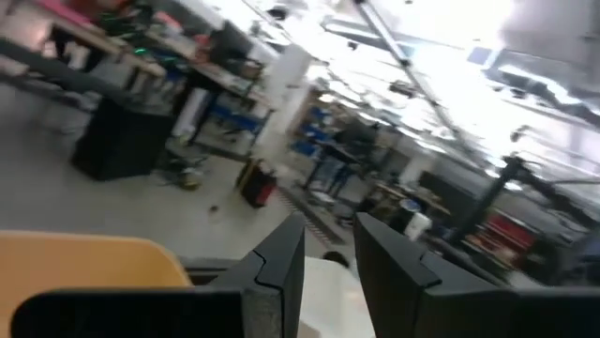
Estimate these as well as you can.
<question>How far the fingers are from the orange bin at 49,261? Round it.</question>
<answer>10in</answer>
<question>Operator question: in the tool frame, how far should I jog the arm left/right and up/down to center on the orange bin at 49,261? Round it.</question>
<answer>9in to the left and 4in down</answer>
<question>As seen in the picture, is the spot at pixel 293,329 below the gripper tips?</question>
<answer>yes</answer>
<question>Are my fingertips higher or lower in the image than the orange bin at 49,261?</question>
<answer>higher</answer>
